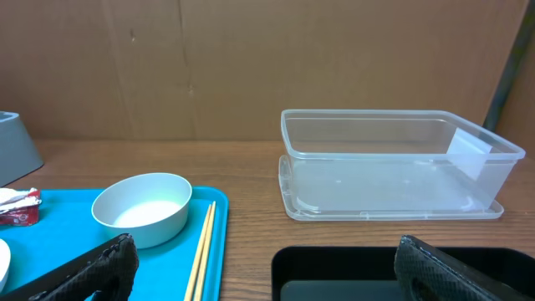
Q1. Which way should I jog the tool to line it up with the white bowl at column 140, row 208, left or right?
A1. left

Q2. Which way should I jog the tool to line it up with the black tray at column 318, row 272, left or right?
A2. right

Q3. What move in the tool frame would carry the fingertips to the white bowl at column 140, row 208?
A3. left 18.4cm, down 17.1cm, forward 24.9cm

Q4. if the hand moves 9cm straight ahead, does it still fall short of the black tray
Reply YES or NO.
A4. YES

